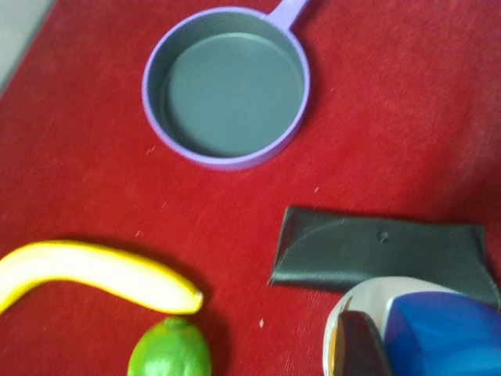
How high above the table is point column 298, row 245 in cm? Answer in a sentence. Point column 298, row 245 is 4 centimeters above the table.
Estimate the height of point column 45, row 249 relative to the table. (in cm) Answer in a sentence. Relative to the table, the height of point column 45, row 249 is 3 centimeters.
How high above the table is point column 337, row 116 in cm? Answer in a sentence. Relative to the table, the height of point column 337, row 116 is 0 centimeters.
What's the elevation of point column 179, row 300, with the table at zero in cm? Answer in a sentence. Measured up from the table, point column 179, row 300 is at 3 centimeters.
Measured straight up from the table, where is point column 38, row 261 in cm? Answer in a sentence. Point column 38, row 261 is 3 centimeters above the table.
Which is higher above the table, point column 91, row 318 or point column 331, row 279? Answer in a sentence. The one that's higher is point column 331, row 279.
